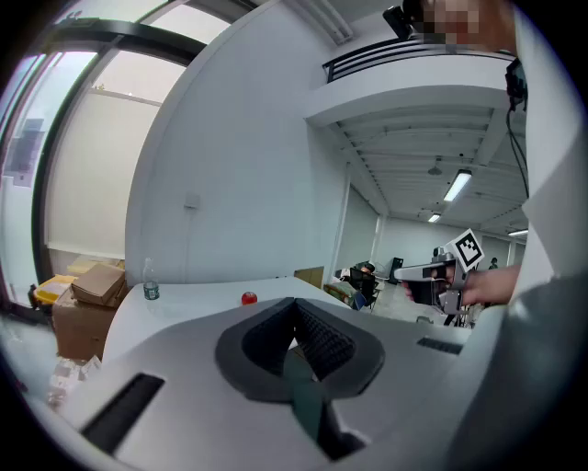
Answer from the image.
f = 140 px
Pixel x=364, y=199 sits 11.6 ft from the camera.
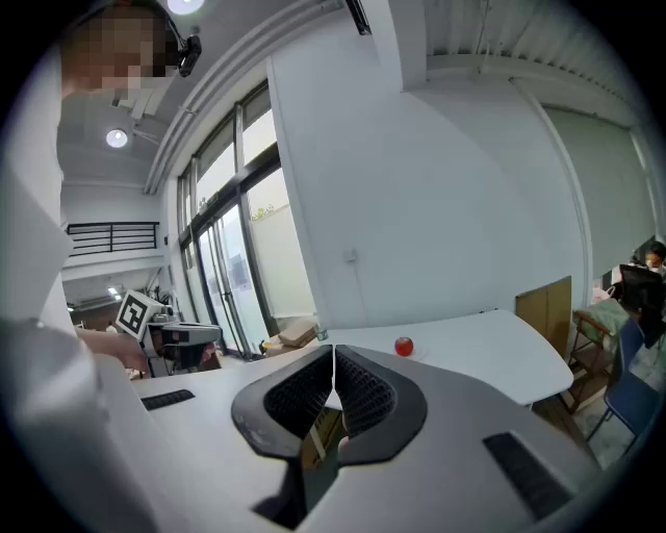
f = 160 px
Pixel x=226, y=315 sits 6.9 ft from the camera.
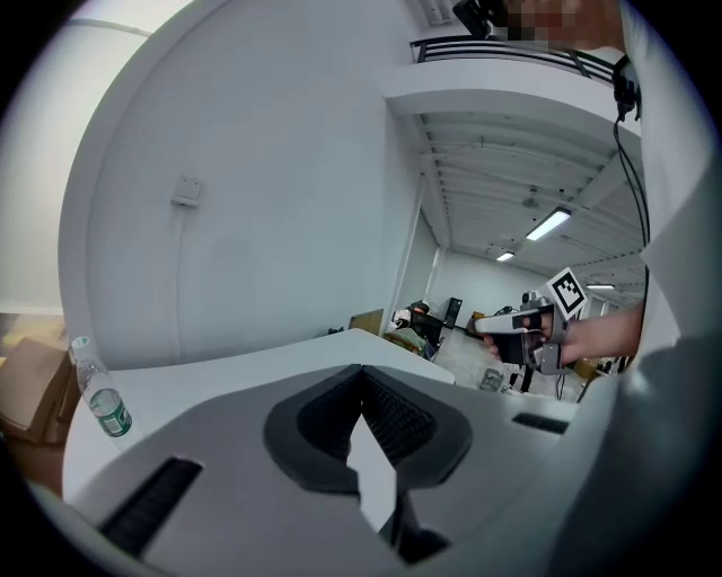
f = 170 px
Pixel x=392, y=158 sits 3.8 ft from the camera.
